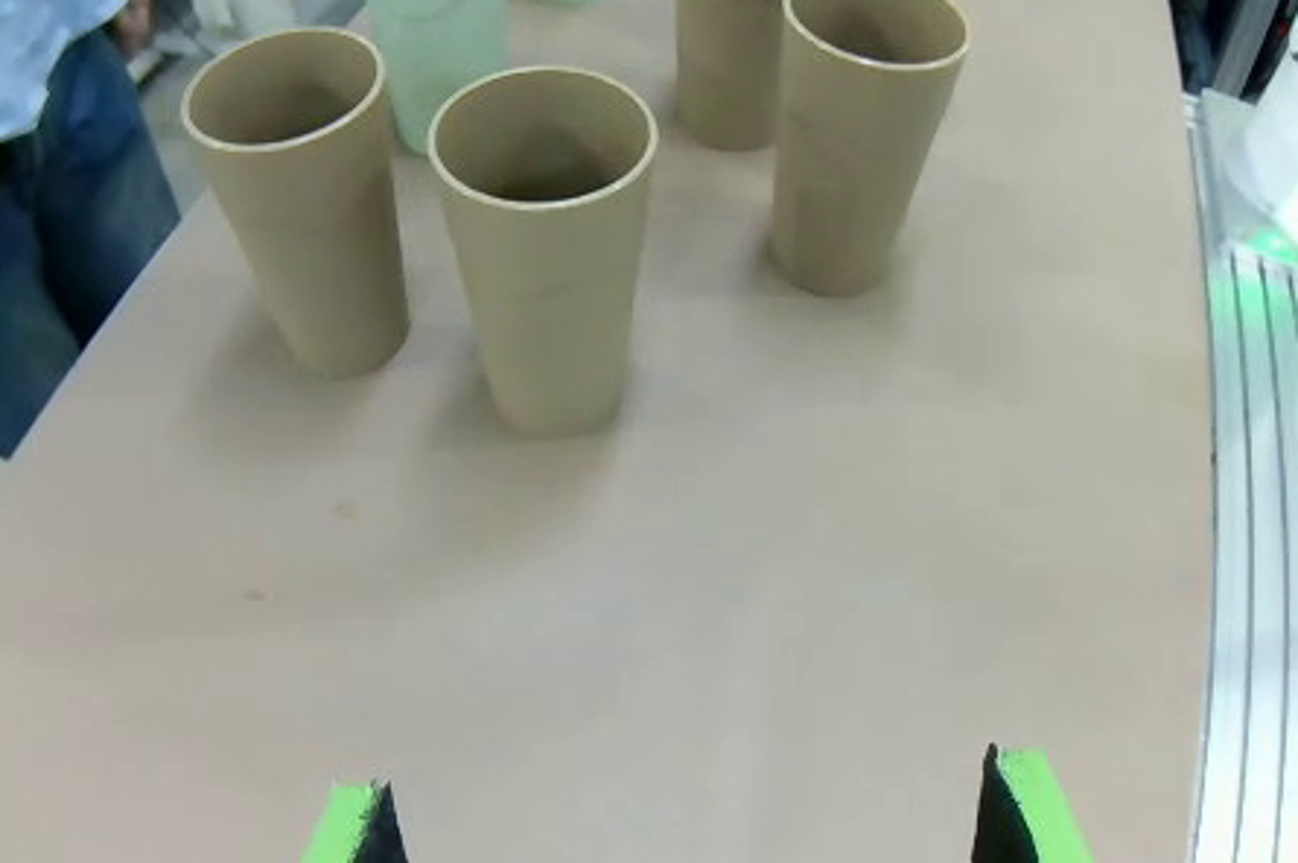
For a two-finger grasp, how wide is the tan cup near <293, 214>? -> about 2.8 inches
So how far away from us is the tan cup near <293, 214> in this picture? -> about 16.6 inches
